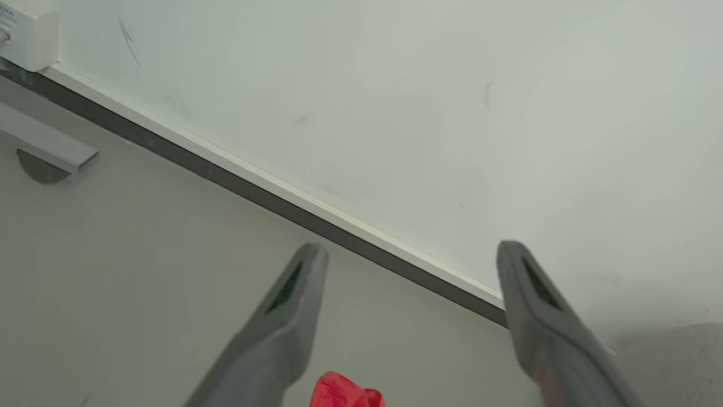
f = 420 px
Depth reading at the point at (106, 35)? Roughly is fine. Its depth is about 0.63 m.
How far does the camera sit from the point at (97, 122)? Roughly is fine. Roughly 0.72 m from the viewpoint.
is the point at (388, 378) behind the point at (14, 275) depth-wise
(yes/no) yes
